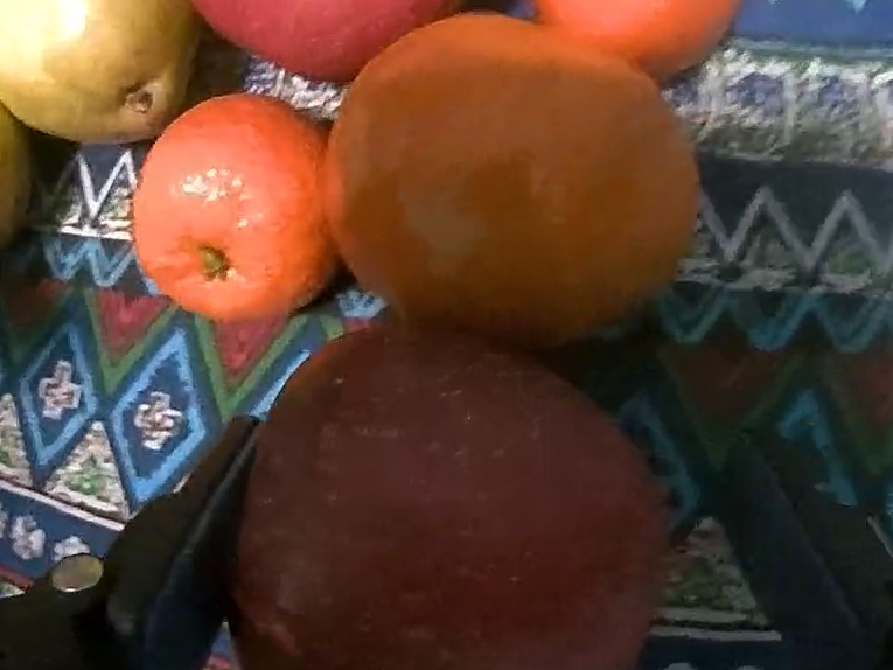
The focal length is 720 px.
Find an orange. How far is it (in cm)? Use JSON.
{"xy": [513, 180], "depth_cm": 10.3}
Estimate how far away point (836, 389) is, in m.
0.136
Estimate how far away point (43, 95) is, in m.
0.133
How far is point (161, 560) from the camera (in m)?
0.073
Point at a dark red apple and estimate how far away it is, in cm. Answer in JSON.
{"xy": [447, 580], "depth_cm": 7.7}
